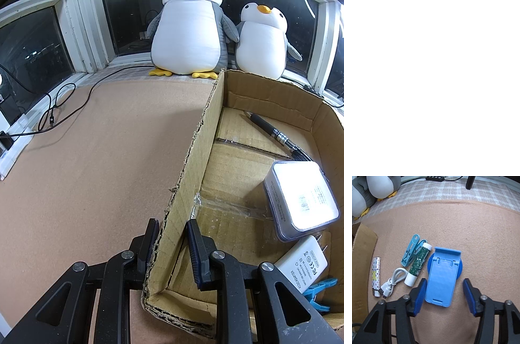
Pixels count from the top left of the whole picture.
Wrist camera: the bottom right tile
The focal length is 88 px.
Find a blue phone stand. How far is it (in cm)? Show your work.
Pixel: (442, 275)
Edge pixels: (428, 274), (456, 279)
Size in pixels = √((456 - 428)² + (279 - 274)²) = 28 px
Real size ≈ 3.7 cm
Distance from the camera = focal length · real size / size in pixels = 88 · 3.7 / 28 = 11.6 cm
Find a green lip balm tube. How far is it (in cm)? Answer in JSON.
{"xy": [419, 265], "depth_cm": 12.6}
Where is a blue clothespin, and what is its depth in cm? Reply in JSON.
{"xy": [412, 249], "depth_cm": 12.5}
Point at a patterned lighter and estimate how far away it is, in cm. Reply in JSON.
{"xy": [375, 276], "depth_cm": 13.4}
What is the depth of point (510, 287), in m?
0.11
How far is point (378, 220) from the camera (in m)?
0.19
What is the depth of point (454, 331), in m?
0.11
